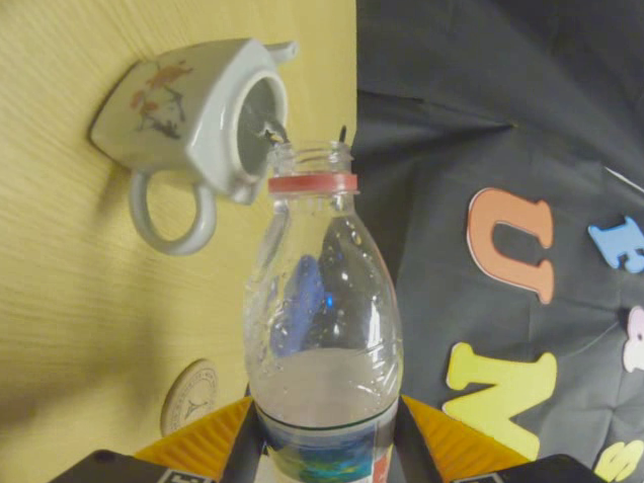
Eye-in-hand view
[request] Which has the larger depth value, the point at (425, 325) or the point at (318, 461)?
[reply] the point at (425, 325)
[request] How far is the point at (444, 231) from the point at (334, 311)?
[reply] about 63.5cm
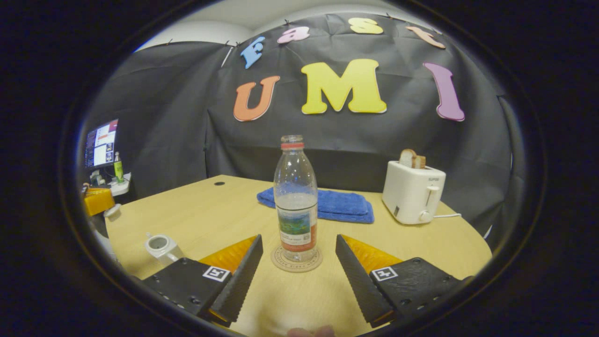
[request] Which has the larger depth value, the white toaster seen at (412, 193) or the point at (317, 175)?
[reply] the point at (317, 175)
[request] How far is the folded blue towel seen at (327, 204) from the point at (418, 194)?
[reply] about 23.6cm
